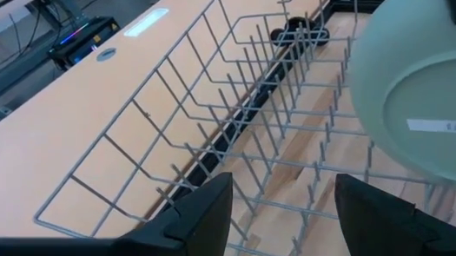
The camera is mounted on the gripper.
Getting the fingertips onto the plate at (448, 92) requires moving 4.4 inches right, 0.8 inches up and 3.3 inches forward.
